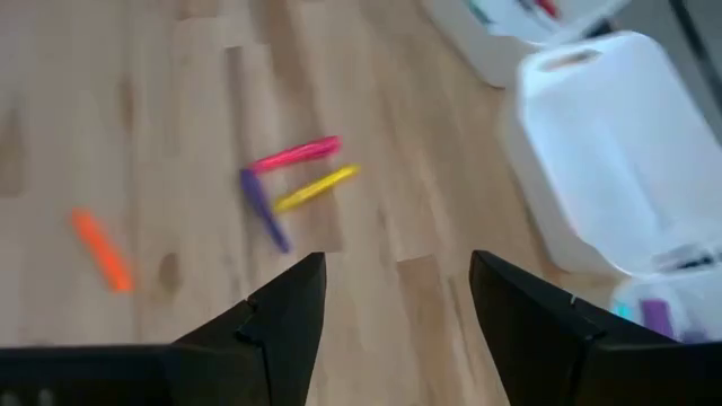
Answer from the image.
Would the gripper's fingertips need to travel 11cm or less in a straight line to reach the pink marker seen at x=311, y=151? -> No
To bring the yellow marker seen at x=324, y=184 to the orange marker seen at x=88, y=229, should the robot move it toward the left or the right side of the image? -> Left
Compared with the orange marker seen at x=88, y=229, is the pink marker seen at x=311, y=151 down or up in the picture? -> Up
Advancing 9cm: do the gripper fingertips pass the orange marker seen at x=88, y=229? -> No
